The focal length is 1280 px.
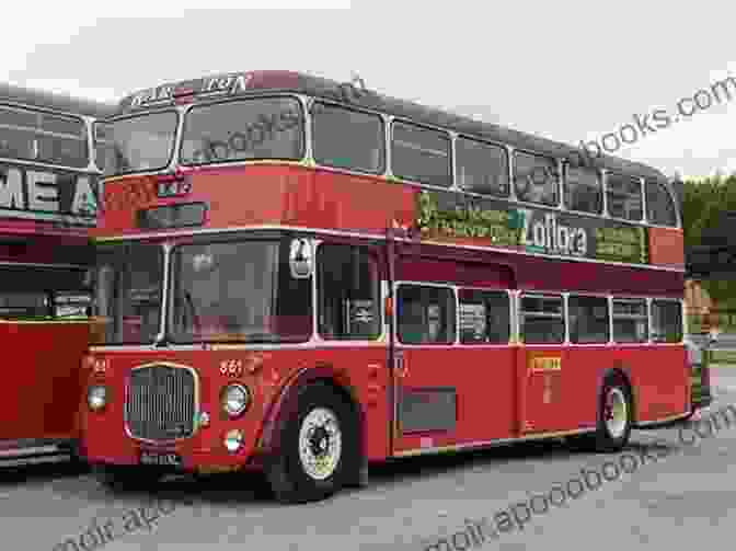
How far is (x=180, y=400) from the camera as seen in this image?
11555 millimetres

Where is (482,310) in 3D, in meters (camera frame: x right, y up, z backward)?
(1.33, -0.41, -14.83)

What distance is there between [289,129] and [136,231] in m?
1.83

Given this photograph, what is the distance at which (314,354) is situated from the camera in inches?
466

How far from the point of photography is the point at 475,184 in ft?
48.5

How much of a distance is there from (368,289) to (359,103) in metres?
1.88

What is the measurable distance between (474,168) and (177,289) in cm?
445

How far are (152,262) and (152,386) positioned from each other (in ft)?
4.00

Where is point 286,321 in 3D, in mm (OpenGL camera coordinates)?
(-735, -414, -11500)

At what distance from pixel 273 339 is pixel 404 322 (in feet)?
7.55

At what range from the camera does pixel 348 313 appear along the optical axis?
12.5 metres

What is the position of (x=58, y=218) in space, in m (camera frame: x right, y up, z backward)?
(-3.42, 0.63, -14.12)

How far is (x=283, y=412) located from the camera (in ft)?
37.3

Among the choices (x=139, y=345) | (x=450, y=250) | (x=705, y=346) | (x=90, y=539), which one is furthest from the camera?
(x=705, y=346)

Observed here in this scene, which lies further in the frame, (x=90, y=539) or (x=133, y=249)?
(x=133, y=249)

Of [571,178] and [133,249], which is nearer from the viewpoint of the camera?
[133,249]

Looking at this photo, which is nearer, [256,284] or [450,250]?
[256,284]

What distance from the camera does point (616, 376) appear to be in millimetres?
17562

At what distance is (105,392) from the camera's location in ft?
39.7

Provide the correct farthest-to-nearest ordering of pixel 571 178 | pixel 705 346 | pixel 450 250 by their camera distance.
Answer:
pixel 705 346, pixel 571 178, pixel 450 250

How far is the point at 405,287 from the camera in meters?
13.4

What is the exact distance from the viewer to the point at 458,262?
47.2 feet

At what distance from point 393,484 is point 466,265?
277 cm
